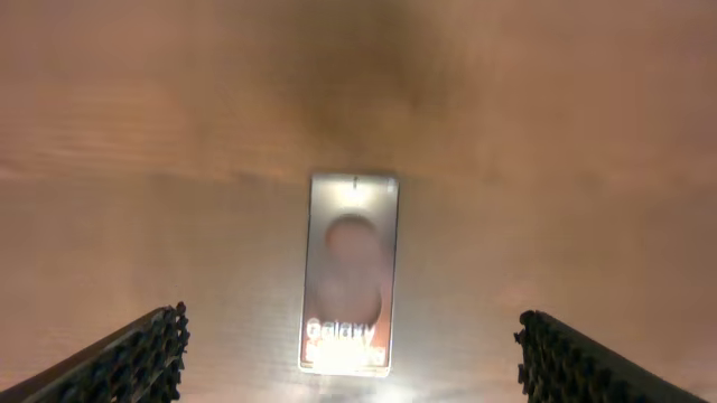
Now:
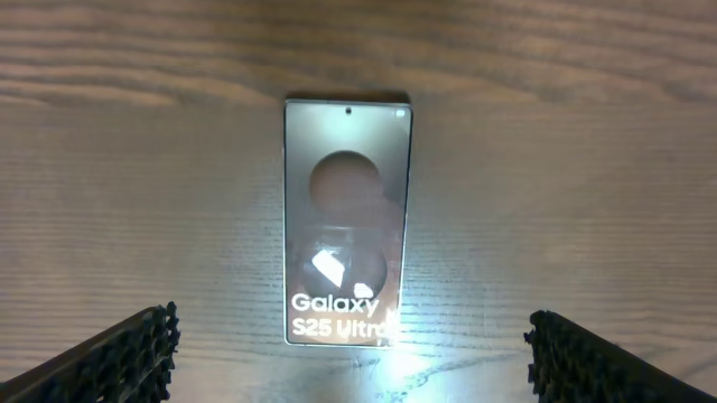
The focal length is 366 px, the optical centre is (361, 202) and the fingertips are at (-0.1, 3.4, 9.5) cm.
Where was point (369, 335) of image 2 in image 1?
[366, 361]
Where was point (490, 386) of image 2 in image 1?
out of view
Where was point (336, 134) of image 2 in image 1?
[346, 200]
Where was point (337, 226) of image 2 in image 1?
[344, 269]
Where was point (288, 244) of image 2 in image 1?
[307, 282]
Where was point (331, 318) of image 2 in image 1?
[336, 344]
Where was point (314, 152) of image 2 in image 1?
[330, 214]
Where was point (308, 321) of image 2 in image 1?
[318, 347]
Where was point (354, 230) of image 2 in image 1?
[357, 272]
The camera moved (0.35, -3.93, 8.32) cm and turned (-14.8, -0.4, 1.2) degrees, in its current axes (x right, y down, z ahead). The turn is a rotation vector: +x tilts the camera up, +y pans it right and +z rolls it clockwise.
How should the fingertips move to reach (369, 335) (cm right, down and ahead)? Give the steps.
In image 1: (366, 361)
Lens distortion: small
Without the rotation = (366, 361) rotated by (14.8, 0.4, -1.2) degrees = (370, 258)
Parallax in y = 258 - 335 = -77 px
Pixels from centre = 258 - 202 = 56 px
Depth = (focal length * move down - pixels from centre * move ahead) / parallax = (366 * (-3.93) - 56 * 8.32) / (-77) = (-1438.38 - 465.92) / (-77) = -1904.3 / (-77) = 24.7 cm
Right of the camera = (x - centre x) * depth / focal length = (369 - 361) * 24.7 / 366 = 0.5 cm
Down from the camera = (y - centre y) * depth / focal length = (335 - 202) * 24.7 / 366 = 9.0 cm
From the fingertips = (right, down, depth) - fingertips = (0.5, 9.0, 24.7) - (-0.1, 3.4, 9.5) = (0.6, 5.6, 15.2) cm
Between the fingers? no
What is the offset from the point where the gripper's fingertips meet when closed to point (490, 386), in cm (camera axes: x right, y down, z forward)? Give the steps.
In image 1: out of view, so can't triangulate
Estimated depth ≈ 27.6 cm
Right of the camera ≈ 9.8 cm
Down from the camera ≈ 14.1 cm
From the fingertips = (right, down, depth) - fingertips = (9.8, 14.1, 27.6) - (-0.1, 3.4, 9.5) = (9.9, 10.7, 18.1) cm
Between the fingers? no
